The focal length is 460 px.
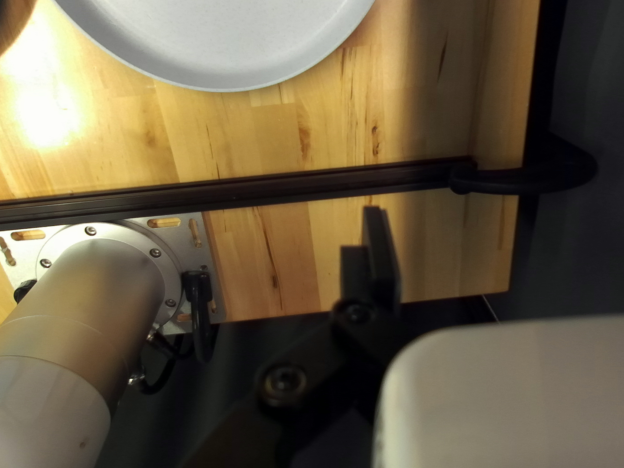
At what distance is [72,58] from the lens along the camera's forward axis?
0.346m

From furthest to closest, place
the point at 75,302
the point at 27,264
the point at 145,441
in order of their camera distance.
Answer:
1. the point at 145,441
2. the point at 27,264
3. the point at 75,302

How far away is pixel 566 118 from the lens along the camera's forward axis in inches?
17.58

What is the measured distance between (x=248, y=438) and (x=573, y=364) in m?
0.057

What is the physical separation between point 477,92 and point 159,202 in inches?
10.89

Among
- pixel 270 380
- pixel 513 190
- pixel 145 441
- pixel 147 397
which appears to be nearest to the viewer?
pixel 270 380

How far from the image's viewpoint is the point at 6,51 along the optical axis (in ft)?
1.123

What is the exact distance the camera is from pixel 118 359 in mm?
319

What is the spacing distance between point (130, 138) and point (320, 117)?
155 millimetres

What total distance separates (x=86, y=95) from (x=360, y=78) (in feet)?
0.694

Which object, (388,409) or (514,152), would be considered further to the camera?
(514,152)

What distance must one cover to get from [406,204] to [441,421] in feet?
1.166

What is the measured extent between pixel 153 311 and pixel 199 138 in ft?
0.485

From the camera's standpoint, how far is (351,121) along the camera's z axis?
1.223 ft

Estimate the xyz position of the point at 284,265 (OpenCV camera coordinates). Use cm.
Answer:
(-2.5, 3.0, 43.4)

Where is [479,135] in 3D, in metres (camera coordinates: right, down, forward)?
(0.141, -0.083, 0.381)

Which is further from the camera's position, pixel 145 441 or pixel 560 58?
pixel 145 441

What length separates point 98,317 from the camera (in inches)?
12.77

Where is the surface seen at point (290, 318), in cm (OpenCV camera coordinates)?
(-2.4, 9.2, 50.5)

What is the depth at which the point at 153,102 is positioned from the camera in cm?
36.2

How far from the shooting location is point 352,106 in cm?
36.7

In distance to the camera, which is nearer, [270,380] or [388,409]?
[388,409]

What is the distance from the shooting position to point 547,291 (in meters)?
0.500
